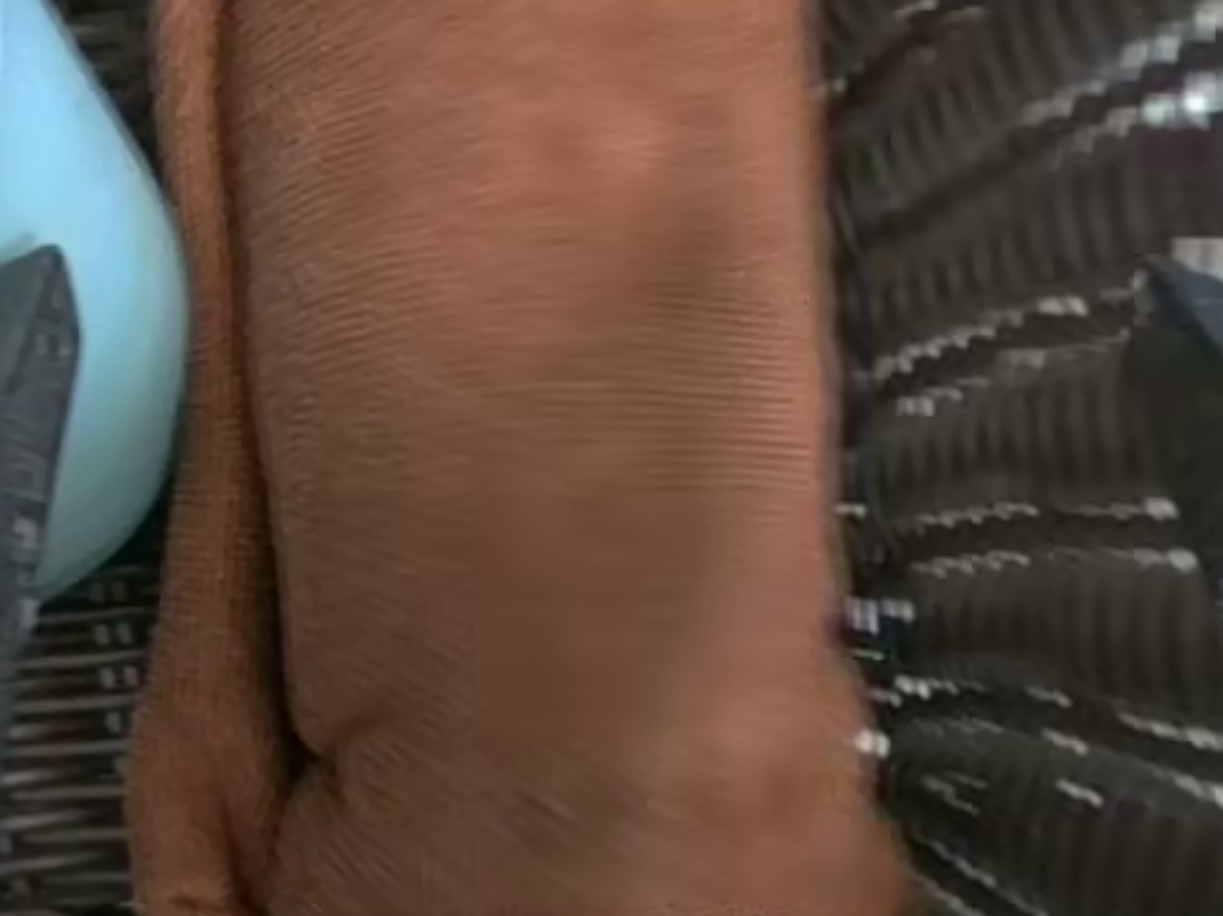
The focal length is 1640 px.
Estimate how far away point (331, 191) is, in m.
0.21
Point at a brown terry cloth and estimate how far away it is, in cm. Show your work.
Location: (513, 833)
Opposite edges: (178, 478), (833, 425)
Span in pixels = sqrt((833 - 178)**2 + (478 - 425)**2) = 657 px
Actual span ~ 8.4 cm
Distance from the camera = focal length * actual span / span in pixels = 1640 * 8.4 / 657 = 21.0 cm
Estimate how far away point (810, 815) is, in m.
0.20
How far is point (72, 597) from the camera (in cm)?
22.2
